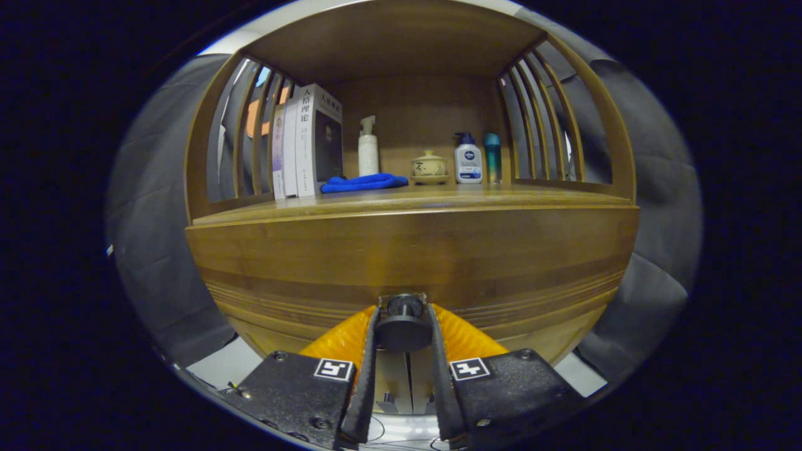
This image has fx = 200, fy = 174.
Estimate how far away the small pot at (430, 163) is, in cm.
40.6
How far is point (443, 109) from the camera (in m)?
0.408
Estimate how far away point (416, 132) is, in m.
0.428
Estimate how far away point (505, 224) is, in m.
0.132
